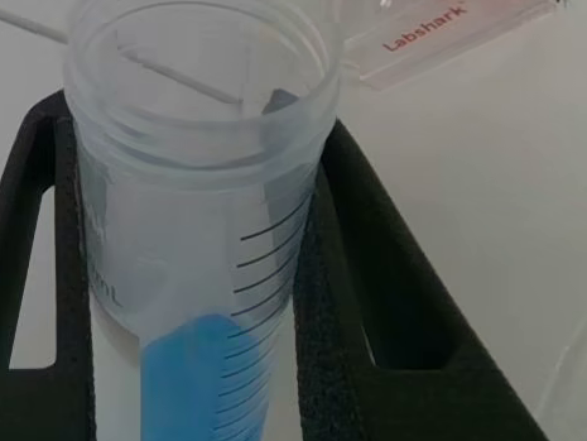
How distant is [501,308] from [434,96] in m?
0.09

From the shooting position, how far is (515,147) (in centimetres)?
30.6

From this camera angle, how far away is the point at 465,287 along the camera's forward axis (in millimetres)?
310

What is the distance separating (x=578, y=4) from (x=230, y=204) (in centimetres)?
23.4

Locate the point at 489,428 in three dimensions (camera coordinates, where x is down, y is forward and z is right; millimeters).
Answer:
(18, 78, 16)

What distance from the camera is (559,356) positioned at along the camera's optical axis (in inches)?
10.86

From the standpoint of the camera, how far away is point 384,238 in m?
0.10

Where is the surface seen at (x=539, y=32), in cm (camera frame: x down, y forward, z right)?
(-6.7, 30.7, 8.4)

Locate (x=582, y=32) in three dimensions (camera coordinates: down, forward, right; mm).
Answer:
(-64, 295, 94)

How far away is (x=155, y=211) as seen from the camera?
102 mm

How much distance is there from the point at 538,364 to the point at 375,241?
195 mm

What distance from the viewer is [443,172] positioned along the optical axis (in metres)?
0.33

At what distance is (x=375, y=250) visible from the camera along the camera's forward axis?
0.10 metres

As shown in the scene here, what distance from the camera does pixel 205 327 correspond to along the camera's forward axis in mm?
117

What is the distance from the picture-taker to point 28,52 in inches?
13.64
